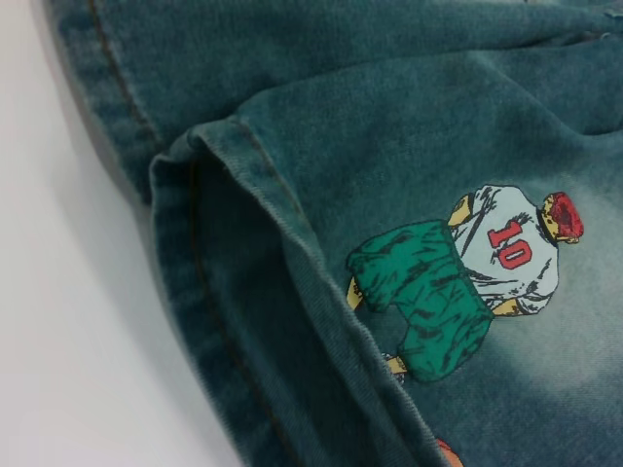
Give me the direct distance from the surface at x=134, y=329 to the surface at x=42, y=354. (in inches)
1.0
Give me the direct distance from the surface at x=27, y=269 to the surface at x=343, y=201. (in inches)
4.3
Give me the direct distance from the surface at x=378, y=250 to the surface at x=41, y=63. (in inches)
5.3
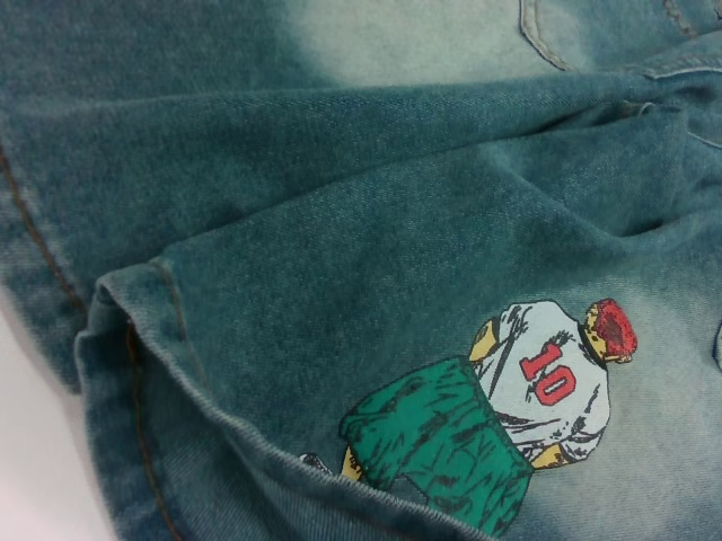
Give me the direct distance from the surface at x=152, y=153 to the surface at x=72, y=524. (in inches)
4.1
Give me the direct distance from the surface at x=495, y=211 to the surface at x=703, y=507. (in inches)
5.6
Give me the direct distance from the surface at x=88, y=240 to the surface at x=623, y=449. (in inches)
7.8
